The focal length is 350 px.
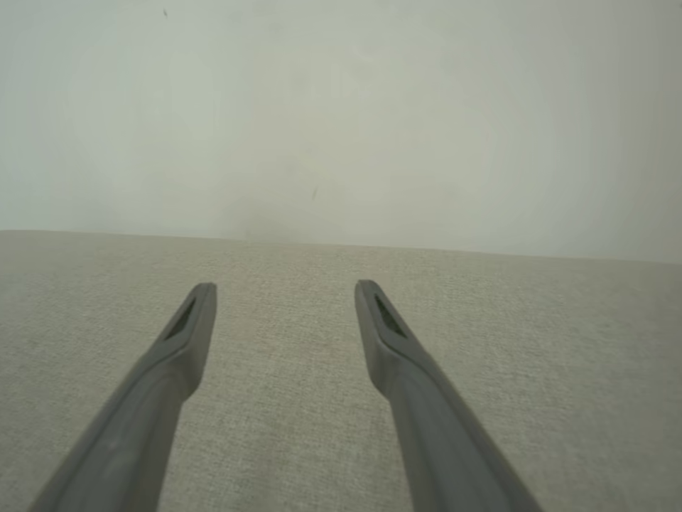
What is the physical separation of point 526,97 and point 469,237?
0.568 ft

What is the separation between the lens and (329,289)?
0.26 m

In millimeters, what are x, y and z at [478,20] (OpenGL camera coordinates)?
(145, 250, -401)

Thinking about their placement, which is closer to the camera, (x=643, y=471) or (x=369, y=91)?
(x=643, y=471)

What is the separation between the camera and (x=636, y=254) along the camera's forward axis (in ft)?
1.53

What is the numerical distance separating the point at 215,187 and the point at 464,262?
395 mm

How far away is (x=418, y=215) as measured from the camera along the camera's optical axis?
499 mm

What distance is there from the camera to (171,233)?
589 mm

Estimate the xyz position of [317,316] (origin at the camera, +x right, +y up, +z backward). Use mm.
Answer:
(-15, -41, -231)

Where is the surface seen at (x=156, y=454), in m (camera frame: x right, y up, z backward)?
(-0.035, -0.037, -0.059)

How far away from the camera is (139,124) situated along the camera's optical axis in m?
0.52

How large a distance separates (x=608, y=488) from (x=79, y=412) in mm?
240

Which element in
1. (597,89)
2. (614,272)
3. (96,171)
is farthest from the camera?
(96,171)

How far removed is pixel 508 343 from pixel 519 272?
10.0 centimetres

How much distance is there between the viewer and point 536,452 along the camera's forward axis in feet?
0.48

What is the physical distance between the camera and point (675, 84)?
393mm

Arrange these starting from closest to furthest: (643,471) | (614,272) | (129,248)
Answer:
(643,471)
(614,272)
(129,248)

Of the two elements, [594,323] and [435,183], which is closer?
[594,323]

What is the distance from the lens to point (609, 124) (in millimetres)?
418

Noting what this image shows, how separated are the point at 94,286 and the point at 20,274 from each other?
100 mm

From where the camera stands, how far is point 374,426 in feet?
0.51

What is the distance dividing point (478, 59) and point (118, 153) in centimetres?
53.1
